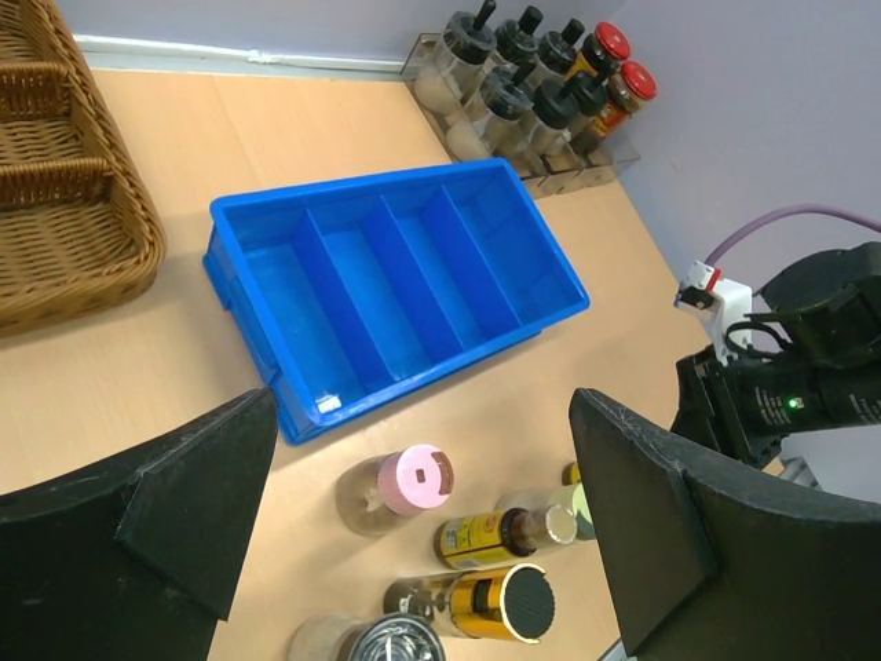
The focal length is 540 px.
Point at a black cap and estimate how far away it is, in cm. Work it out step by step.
Position in the image: (588, 90)
Opposite edges: (581, 71), (597, 113)
Size in pixels = √((597 − 581)² + (113 − 71)²) = 45 px
Actual size ≈ 6.0 cm
Distance from the camera = focal length × actual size ÷ size in pixels = 540 × 6.0 ÷ 45 = 72.0 cm
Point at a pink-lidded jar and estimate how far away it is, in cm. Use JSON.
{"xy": [393, 488], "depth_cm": 37.8}
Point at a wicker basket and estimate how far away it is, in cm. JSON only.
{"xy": [80, 234], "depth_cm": 42.8}
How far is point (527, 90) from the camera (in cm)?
64.4
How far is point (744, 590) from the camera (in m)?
0.065
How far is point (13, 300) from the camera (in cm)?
33.8
